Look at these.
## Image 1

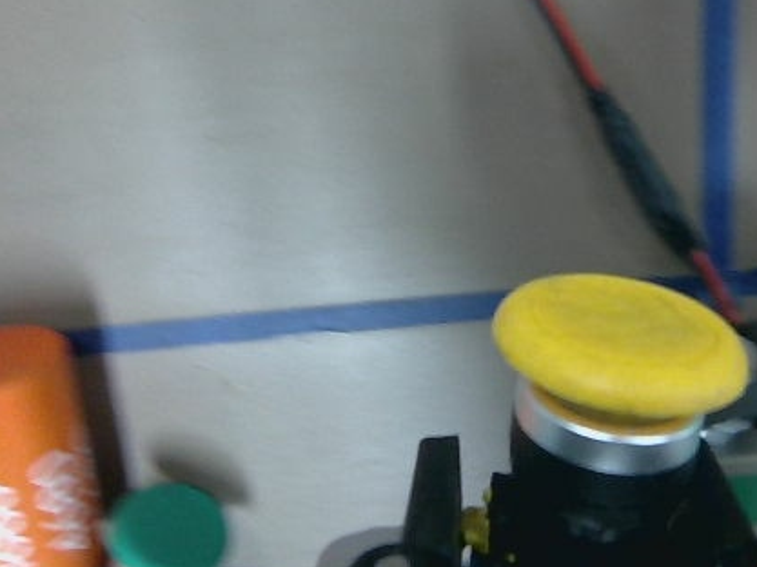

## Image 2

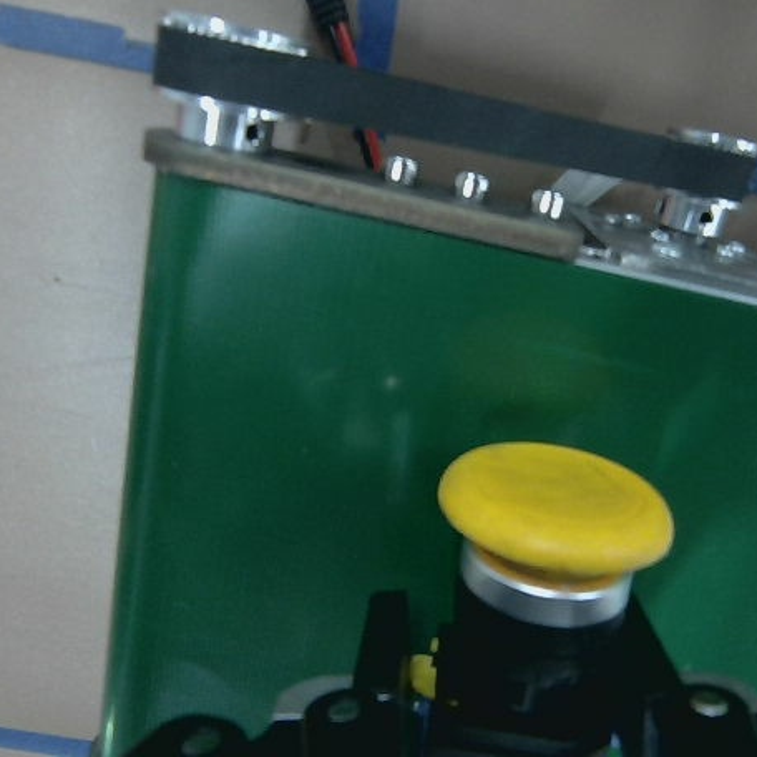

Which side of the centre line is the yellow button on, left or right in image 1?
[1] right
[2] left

[1] right

